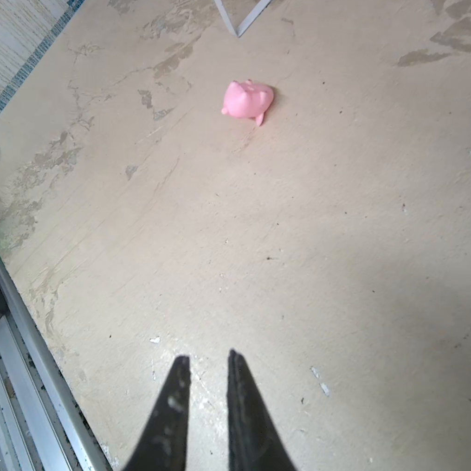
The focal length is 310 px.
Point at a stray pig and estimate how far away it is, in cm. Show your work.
Location: (247, 101)
Edge pixels: (225, 93), (269, 107)
Span in the image = sqrt((269 - 225)**2 + (107 - 93)**2) = 46 px
Physical span ~ 4.1 cm
Depth = focal length * physical span / span in the image = 310 * 4.1 / 46 = 27.6 cm
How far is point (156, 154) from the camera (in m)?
0.338
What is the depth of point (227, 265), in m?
0.251
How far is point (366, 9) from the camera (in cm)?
28.5
